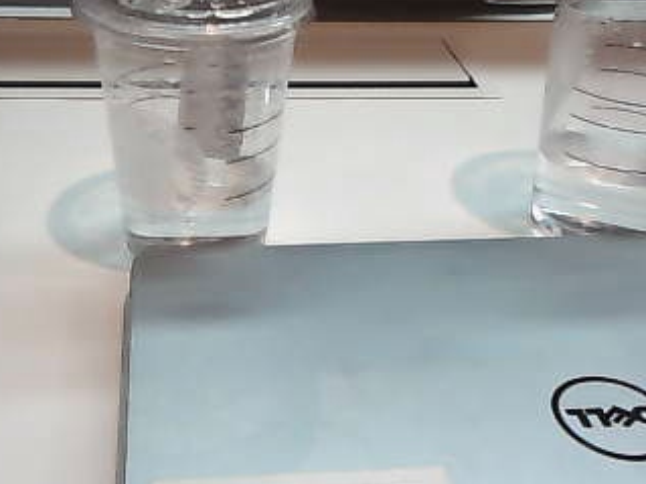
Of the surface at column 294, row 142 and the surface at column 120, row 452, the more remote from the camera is the surface at column 294, row 142.
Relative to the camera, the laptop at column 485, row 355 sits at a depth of thirty-four centimetres.
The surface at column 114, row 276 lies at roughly forty-one centimetres from the camera.
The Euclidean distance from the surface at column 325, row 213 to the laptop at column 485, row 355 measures fifteen centimetres.
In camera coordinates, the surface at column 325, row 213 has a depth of forty-seven centimetres.
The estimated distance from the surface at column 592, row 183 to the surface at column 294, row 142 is eighteen centimetres.
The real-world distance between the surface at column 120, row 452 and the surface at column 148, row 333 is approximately six centimetres.
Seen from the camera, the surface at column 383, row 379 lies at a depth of thirty-three centimetres.
